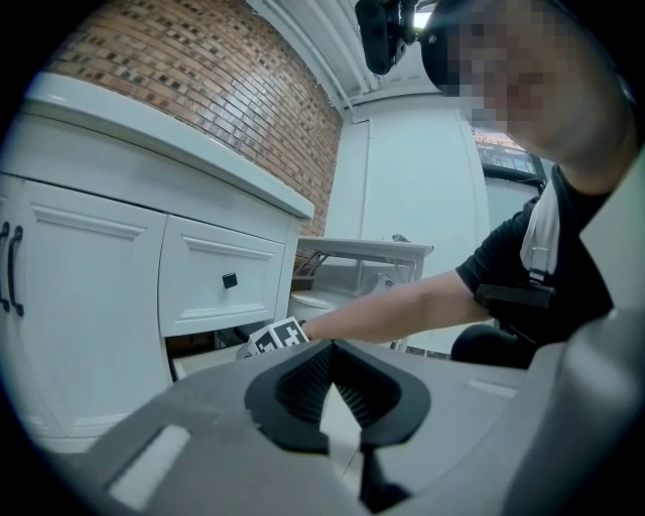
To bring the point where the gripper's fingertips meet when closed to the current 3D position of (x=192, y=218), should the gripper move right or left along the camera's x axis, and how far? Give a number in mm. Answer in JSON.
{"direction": "left", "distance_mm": 257}

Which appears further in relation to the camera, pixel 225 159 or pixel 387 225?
pixel 387 225

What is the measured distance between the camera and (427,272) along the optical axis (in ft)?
2.90

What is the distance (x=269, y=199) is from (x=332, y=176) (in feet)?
3.80

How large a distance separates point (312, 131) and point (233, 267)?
1275 millimetres

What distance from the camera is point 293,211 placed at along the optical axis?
402 mm

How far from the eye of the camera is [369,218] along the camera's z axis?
1107mm

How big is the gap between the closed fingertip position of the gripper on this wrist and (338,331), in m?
0.18

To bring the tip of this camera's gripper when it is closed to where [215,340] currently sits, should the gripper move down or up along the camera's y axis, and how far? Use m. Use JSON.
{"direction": "down", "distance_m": 0.315}

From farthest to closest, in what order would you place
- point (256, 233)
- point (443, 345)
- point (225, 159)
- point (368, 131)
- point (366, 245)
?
point (368, 131) → point (443, 345) → point (366, 245) → point (256, 233) → point (225, 159)

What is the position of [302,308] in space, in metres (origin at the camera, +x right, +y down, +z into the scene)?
(-0.108, 0.247, 0.727)

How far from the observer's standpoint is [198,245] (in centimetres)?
24.4

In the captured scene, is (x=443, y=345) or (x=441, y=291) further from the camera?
(x=443, y=345)

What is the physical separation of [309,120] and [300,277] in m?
1.24

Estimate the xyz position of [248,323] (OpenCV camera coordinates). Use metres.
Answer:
(-0.191, 0.160, 0.342)

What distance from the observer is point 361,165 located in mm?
1182

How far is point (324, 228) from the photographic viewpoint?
129.0 cm

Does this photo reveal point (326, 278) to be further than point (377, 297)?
Yes

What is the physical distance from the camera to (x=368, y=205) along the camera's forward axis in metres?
1.12

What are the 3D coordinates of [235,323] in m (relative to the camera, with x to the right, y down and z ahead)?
(-0.211, 0.151, 0.314)

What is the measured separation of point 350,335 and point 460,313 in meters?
0.20

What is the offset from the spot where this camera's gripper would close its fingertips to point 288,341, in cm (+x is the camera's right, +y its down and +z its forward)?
(-6.5, 7.7, 11.2)

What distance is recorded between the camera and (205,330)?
10.18 inches

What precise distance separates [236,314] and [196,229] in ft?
0.69

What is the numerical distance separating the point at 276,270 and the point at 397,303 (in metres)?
0.31

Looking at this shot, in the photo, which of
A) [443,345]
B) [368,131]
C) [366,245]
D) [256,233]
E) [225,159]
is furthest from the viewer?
[368,131]

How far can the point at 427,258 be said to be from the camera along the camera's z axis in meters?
0.89
